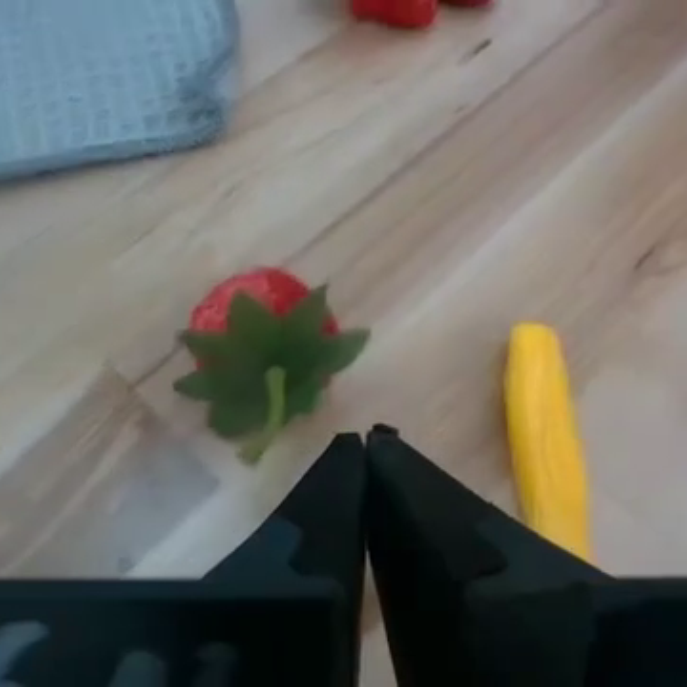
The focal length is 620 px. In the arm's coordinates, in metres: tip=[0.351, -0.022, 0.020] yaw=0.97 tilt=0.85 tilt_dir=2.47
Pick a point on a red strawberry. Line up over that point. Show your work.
Red strawberry: pixel (268, 344)
Where the gripper would land: (338, 500)
Offset right in the image ≈ -0.017 m
Offset up in the image ≈ 0.023 m
Image right, in the arm's axes = (cos(yaw), sin(yaw)) = (cos(0.97), sin(0.97)) = (0.565, 0.825)
Image up, in the arm's axes = (-sin(yaw), cos(yaw)) = (-0.825, 0.565)
Move = offset right · image right + offset up · image up = -0.017 · (0.565, 0.825) + 0.023 · (-0.825, 0.565) = (-0.029, -0.001) m
Goal = tip + move = (0.351, -0.022) + (-0.029, -0.001) = (0.322, -0.023) m
Distance to move = √((-0.029)² + (-0.001)²) = 0.029 m
Lined up before the move (within 0.02 m)? 0.029 ≥ 0.02, so no
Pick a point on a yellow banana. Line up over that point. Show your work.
Yellow banana: pixel (544, 430)
Where the gripper would land: (338, 500)
Offset right in the image ≈ 0.044 m
Offset up in the image ≈ 0.012 m
Image right, in the arm's axes = (cos(yaw), sin(yaw)) = (cos(0.97), sin(0.97)) = (0.565, 0.825)
Image up, in the arm's axes = (-sin(yaw), cos(yaw)) = (-0.825, 0.565)
Move = offset right · image right + offset up · image up = 0.044 · (0.565, 0.825) + 0.012 · (-0.825, 0.565) = (0.015, 0.043) m
Goal = tip + move = (0.351, -0.022) + (0.015, 0.043) = (0.366, 0.021) m
Distance to move = √(0.015² + 0.043²) = 0.046 m
Lined up before the move (within 0.02 m)? 0.046 ≥ 0.02, so no
